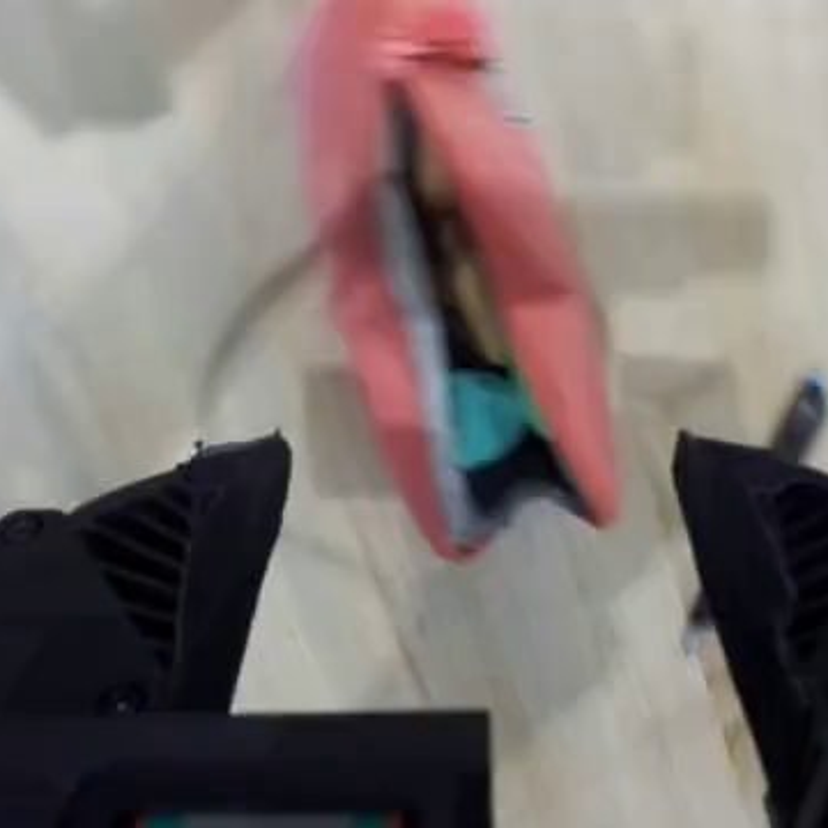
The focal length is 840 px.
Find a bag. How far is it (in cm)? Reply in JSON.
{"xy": [458, 297], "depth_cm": 32.8}
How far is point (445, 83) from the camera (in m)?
0.26
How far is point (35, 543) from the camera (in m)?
0.13
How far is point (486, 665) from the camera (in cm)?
41.0
